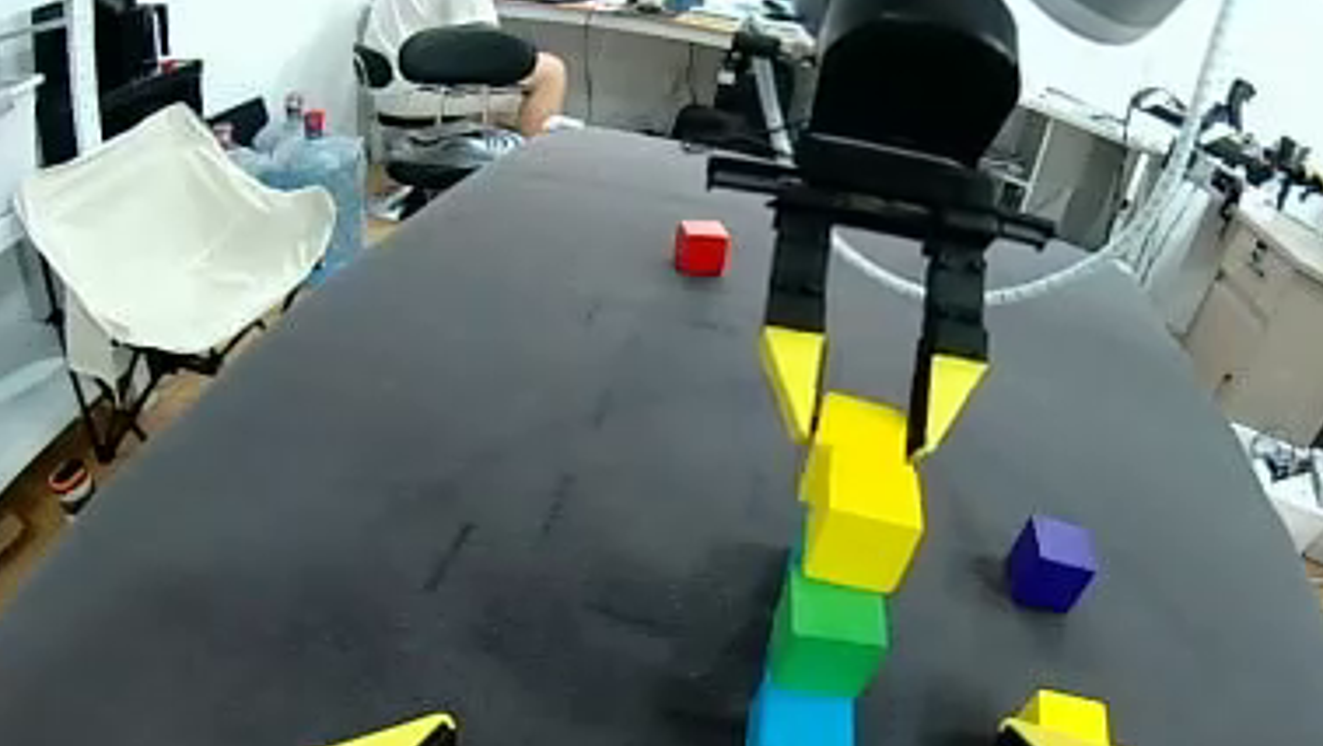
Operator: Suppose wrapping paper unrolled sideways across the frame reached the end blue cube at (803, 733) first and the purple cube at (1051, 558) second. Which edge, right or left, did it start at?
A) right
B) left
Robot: B
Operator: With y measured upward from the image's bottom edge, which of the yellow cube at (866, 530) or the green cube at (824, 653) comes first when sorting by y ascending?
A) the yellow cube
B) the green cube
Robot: B
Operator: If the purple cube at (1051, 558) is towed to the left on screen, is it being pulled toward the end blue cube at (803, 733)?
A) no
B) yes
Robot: B
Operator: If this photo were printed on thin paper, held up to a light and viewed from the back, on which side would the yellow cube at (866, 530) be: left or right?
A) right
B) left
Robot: B
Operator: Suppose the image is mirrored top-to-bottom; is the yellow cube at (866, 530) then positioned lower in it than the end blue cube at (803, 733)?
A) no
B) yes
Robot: B
